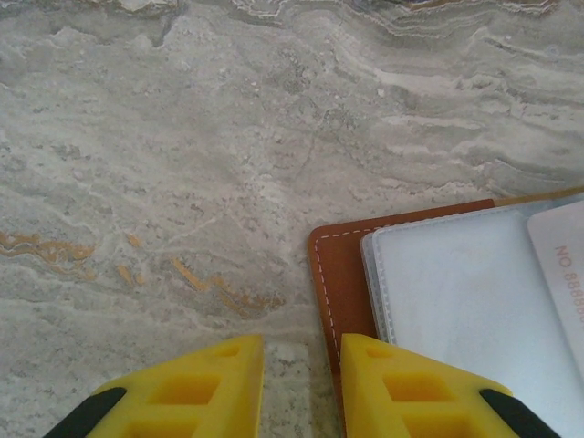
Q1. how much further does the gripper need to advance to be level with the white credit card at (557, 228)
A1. 2.0 cm

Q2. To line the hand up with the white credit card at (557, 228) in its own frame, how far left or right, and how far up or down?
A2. Right by 7.1 cm / up by 2.7 cm

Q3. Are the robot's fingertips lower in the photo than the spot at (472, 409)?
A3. No

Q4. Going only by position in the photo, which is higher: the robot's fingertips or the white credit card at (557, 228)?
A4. The white credit card at (557, 228)

